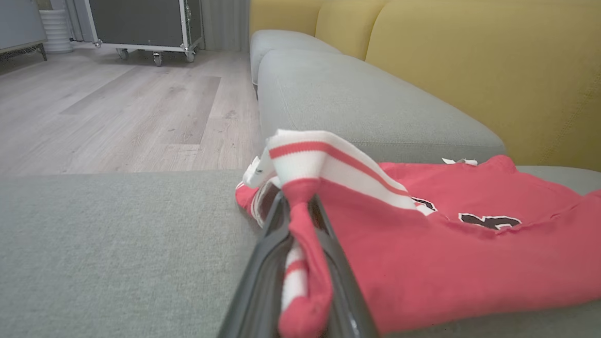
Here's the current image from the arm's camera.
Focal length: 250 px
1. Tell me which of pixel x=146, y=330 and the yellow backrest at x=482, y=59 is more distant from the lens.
the yellow backrest at x=482, y=59
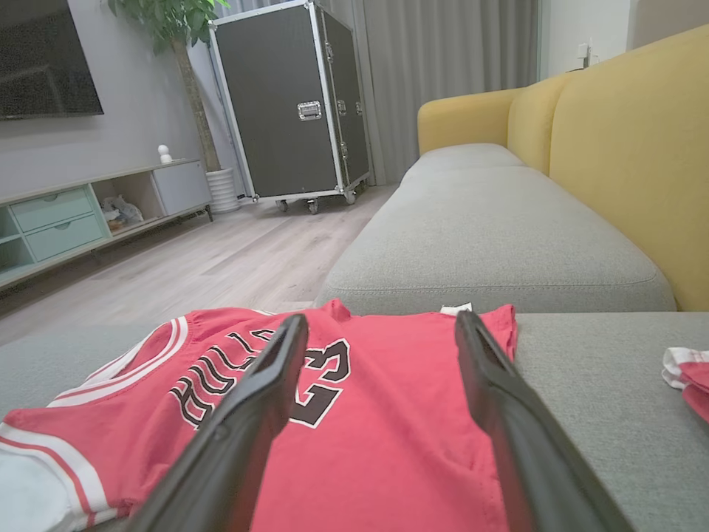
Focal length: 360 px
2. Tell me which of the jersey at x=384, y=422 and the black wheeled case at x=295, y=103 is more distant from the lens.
the black wheeled case
